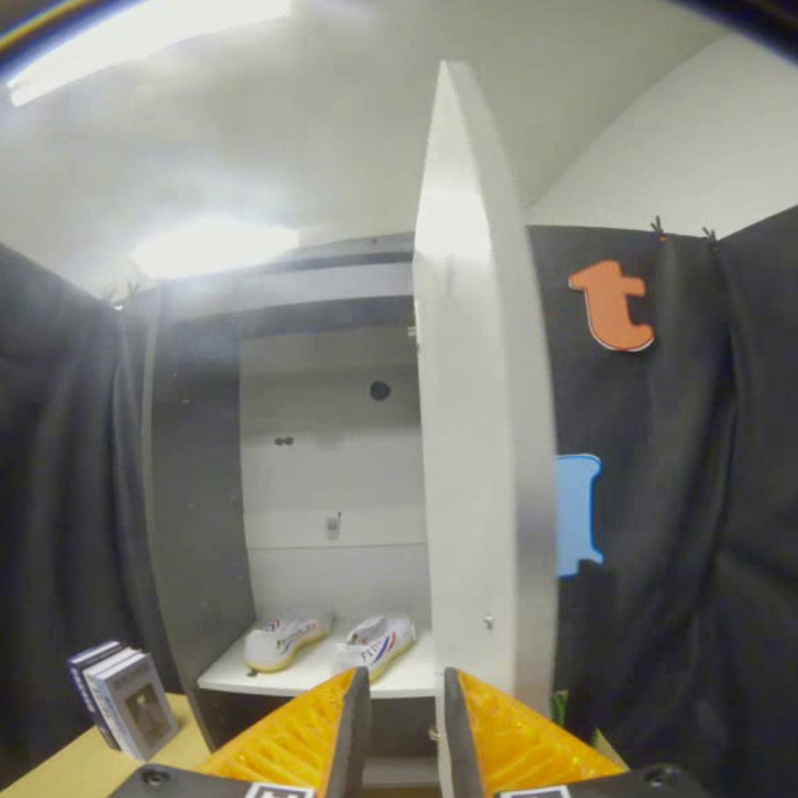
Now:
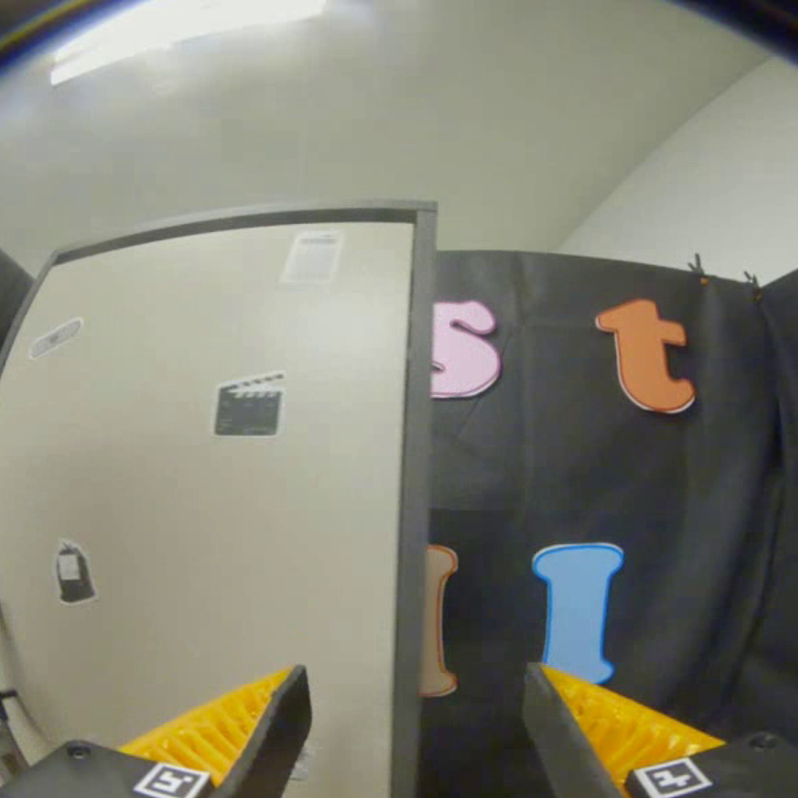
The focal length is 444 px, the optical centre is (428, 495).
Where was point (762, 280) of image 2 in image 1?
[718, 234]
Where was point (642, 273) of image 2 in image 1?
[607, 236]
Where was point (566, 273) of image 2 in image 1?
[539, 241]
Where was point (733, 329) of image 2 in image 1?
[689, 278]
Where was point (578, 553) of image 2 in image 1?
[566, 461]
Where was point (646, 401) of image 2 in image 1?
[612, 342]
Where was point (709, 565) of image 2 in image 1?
[674, 473]
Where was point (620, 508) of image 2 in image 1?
[597, 427]
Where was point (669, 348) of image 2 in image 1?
[631, 298]
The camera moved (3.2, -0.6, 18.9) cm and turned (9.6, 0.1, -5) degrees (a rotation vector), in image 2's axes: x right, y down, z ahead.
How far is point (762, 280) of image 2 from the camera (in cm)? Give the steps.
In image 1: (718, 234)
Lens distortion: too large to triangulate
Depth by eye ≈ 71.1 cm
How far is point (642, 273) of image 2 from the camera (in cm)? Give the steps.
In image 1: (607, 236)
Lens distortion: too large to triangulate
Depth by eye ≈ 75.8 cm
